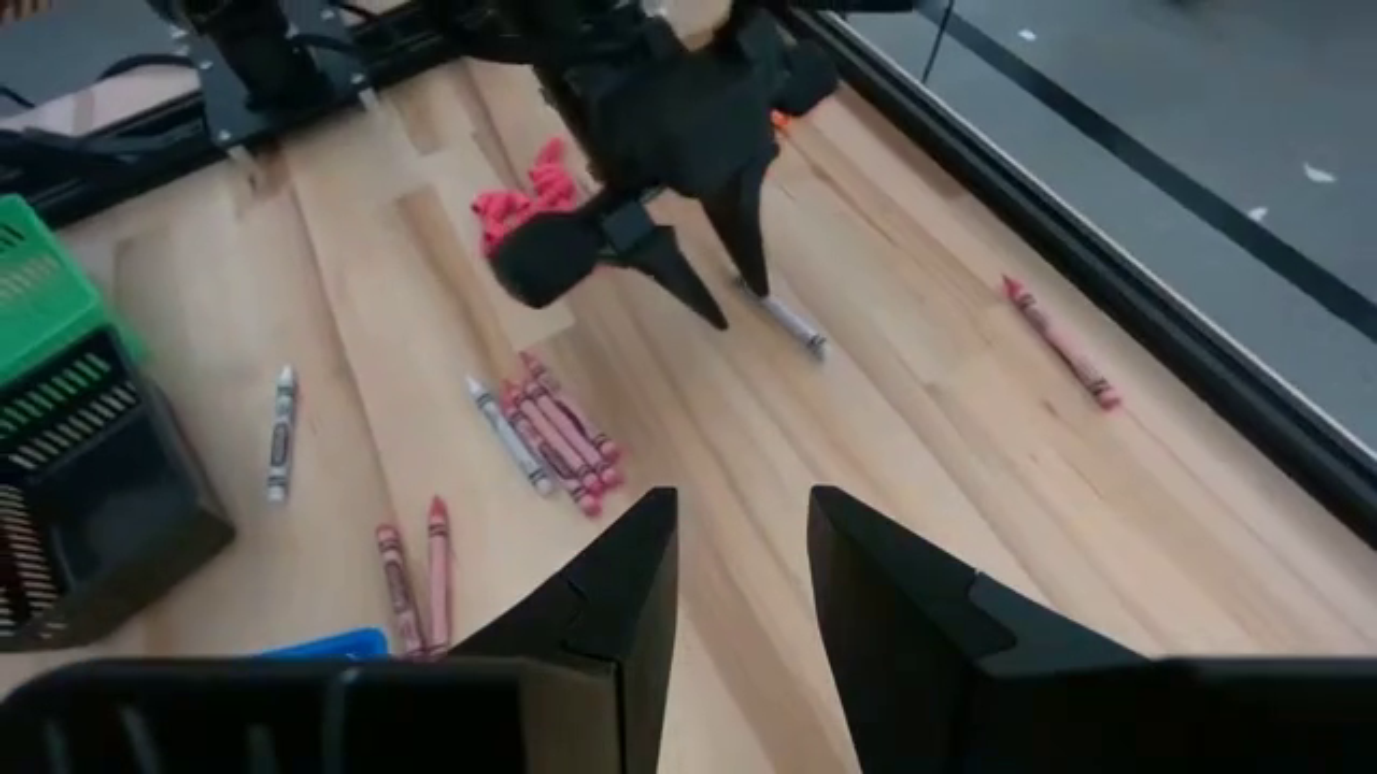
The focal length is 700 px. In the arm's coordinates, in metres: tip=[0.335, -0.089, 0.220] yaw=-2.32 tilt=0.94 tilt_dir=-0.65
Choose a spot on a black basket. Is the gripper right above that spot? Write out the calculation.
Black basket: pixel (112, 517)
Spot straight below the gripper: (783, 722)
Gap right in the picture ≈ -0.367 m
Gap up in the picture ≈ 0.110 m
Picture right, in the arm's axes = (cos(yaw), sin(yaw)) = (cos(-2.32), sin(-2.32)) = (-0.681, -0.732)
Picture up, in the arm's axes = (-sin(yaw), cos(yaw)) = (0.732, -0.681)
Move = gap right × picture right + gap up × picture up = -0.367 × (-0.681, -0.732) + 0.110 × (0.732, -0.681) = (0.330, 0.194) m
Goal = tip + move = (0.335, -0.089) + (0.330, 0.194) = (0.665, 0.105) m
Distance to move = √(0.330² + 0.194²) = 0.383 m
Lined up (within 0.02 m)? 0.383 ≥ 0.02, so no
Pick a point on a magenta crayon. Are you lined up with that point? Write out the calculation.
Magenta crayon: pixel (543, 375)
Spot straight below the gripper: (783, 722)
Gap right in the picture ≈ -0.123 m
Gap up in the picture ≈ 0.183 m
Picture right, in the arm's axes = (cos(yaw), sin(yaw)) = (cos(-2.32), sin(-2.32)) = (-0.681, -0.732)
Picture up, in the arm's axes = (-sin(yaw), cos(yaw)) = (0.732, -0.681)
Move = gap right × picture right + gap up × picture up = -0.123 × (-0.681, -0.732) + 0.183 × (0.732, -0.681) = (0.218, -0.035) m
Goal = tip + move = (0.335, -0.089) + (0.218, -0.035) = (0.553, -0.124) m
Distance to move = √(0.218² + (-0.035)²) = 0.221 m
Lined up (within 0.02 m)? 0.221 ≥ 0.02, so no
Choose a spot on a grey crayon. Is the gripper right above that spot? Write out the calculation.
Grey crayon: pixel (519, 452)
Spot straight below the gripper: (783, 722)
Gap right in the picture ≈ -0.130 m
Gap up in the picture ≈ 0.134 m
Picture right, in the arm's axes = (cos(yaw), sin(yaw)) = (cos(-2.32), sin(-2.32)) = (-0.681, -0.732)
Picture up, in the arm's axes = (-sin(yaw), cos(yaw)) = (0.732, -0.681)
Move = gap right × picture right + gap up × picture up = -0.130 × (-0.681, -0.732) + 0.134 × (0.732, -0.681) = (0.187, 0.004) m
Goal = tip + move = (0.335, -0.089) + (0.187, 0.004) = (0.522, -0.085) m
Distance to move = √(0.187² + 0.004²) = 0.187 m
Lined up (within 0.02 m)? 0.187 ≥ 0.02, so no
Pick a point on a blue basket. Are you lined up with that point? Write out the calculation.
Blue basket: pixel (356, 641)
Spot straight below the gripper: (783, 722)
Gap right in the picture ≈ -0.170 m
Gap up in the picture ≈ 0.025 m
Picture right, in the arm's axes = (cos(yaw), sin(yaw)) = (cos(-2.32), sin(-2.32)) = (-0.681, -0.732)
Picture up, in the arm's axes = (-sin(yaw), cos(yaw)) = (0.732, -0.681)
Move = gap right × picture right + gap up × picture up = -0.170 × (-0.681, -0.732) + 0.025 × (0.732, -0.681) = (0.134, 0.107) m
Goal = tip + move = (0.335, -0.089) + (0.134, 0.107) = (0.469, 0.018) m
Distance to move = √(0.134² + 0.107²) = 0.171 m
Lined up (within 0.02 m)? 0.171 ≥ 0.02, so no
